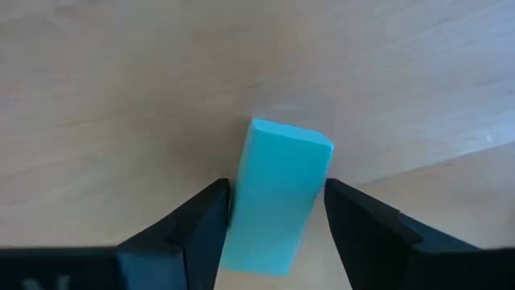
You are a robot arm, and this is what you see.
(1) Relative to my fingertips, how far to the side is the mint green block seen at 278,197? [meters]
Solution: 0.002 to the left
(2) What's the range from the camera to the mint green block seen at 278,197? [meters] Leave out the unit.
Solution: 0.096
